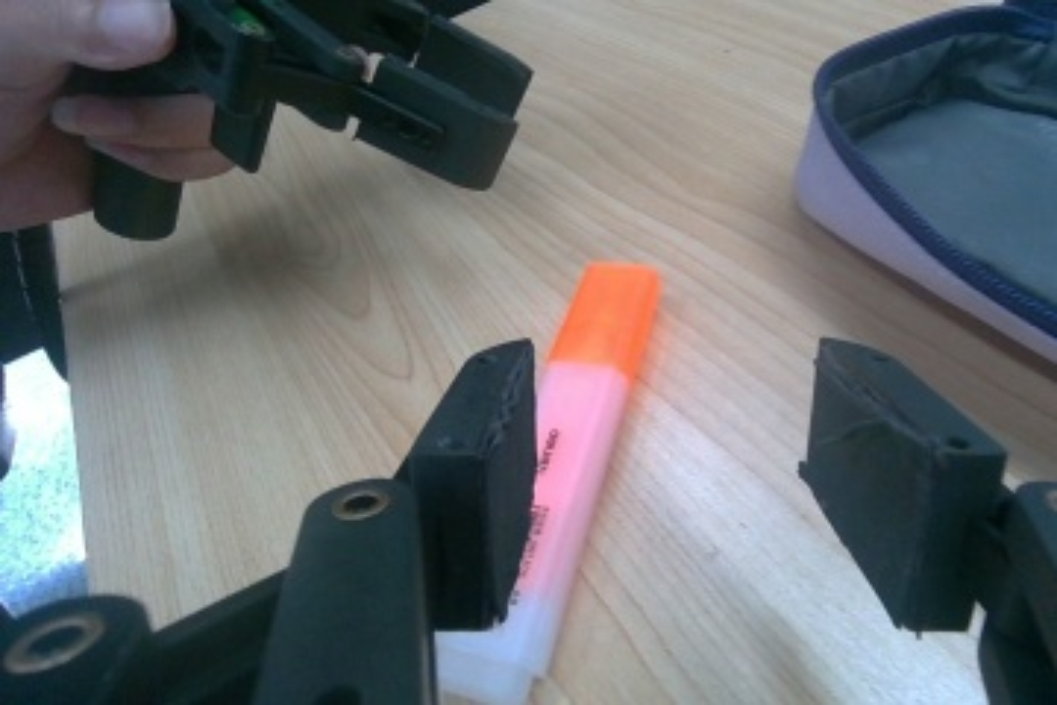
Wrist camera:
[INFO] the bright orange cap width, estimated: 2.4 cm
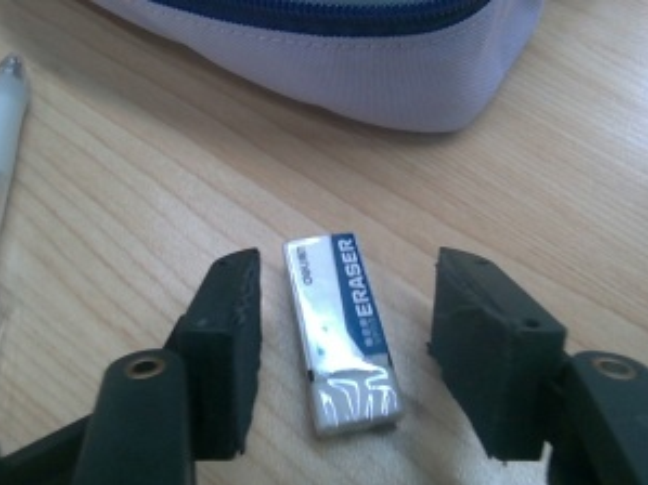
[INFO] the eraser at 356,403 width, estimated: 1.7 cm
